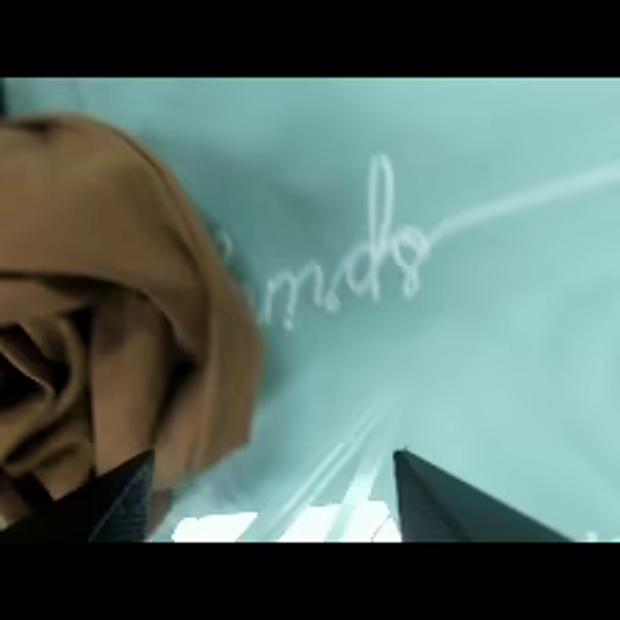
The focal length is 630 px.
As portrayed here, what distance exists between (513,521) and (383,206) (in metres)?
0.108

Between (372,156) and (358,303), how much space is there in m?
0.050

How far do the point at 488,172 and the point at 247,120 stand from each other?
0.083 metres

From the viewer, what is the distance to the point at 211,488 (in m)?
0.292

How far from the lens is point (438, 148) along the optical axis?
0.192 meters

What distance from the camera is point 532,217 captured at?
187 millimetres

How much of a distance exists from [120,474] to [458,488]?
0.293ft

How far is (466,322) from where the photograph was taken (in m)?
0.208

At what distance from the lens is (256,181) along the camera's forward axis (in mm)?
225

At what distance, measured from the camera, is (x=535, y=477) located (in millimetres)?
217

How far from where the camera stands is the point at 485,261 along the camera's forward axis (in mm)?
198

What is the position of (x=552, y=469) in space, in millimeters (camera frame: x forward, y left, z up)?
(213, -95, -42)

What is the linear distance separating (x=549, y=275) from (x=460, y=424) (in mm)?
61

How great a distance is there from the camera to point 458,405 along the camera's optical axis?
22.0cm

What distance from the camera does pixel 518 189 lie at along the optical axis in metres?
0.186

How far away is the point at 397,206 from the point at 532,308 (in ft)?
0.174

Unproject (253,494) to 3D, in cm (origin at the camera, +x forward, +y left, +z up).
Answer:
(28.1, 0.7, -6.6)

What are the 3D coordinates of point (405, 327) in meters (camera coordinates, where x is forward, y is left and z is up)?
(0.219, -0.047, 0.006)
